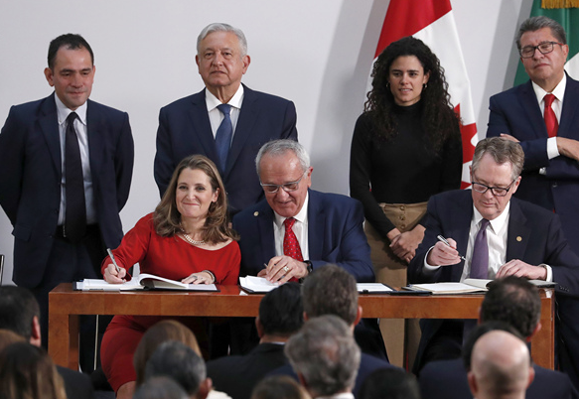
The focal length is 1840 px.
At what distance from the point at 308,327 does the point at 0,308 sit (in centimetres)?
144

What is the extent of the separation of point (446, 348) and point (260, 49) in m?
4.63

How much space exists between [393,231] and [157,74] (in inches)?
110

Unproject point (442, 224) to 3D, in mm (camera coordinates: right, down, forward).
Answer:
(741, 123, 8901)

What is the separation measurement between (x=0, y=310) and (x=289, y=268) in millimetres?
2382

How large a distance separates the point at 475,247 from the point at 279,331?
265cm

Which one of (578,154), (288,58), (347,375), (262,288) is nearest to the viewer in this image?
(347,375)

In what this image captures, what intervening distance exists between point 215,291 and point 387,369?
343 cm

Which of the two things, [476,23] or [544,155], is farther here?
[476,23]

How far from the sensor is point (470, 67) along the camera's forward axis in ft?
40.9

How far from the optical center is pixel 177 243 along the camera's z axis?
9.00m

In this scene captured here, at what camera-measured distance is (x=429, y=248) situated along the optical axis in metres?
8.77

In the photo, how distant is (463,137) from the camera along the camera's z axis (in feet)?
38.7

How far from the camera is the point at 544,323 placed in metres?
7.55

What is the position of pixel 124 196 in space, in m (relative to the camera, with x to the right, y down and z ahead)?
(-0.95, -0.02, 10.58)

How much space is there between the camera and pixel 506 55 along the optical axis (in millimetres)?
12432

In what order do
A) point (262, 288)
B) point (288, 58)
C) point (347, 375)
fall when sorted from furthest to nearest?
point (288, 58) → point (262, 288) → point (347, 375)

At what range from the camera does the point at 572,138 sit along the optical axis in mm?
10100

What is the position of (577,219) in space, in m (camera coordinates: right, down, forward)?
(1.59, 0.11, 10.11)

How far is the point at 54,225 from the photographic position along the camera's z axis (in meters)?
10.1

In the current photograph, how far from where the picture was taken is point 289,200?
29.5 feet

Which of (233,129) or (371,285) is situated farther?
(233,129)
